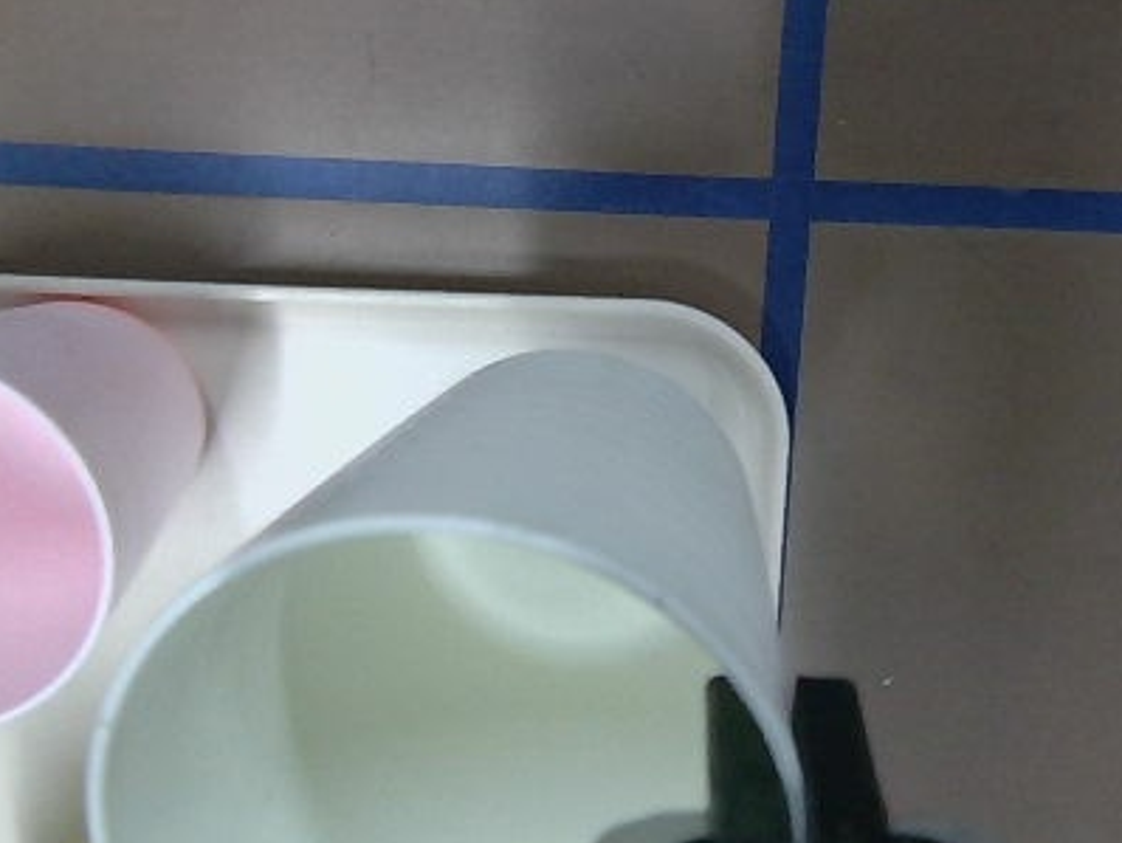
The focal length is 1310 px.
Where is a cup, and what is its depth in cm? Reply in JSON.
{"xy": [444, 675], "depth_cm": 20.6}
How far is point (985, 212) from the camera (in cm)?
31.6
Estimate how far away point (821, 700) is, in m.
0.15
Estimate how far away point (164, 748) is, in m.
0.15
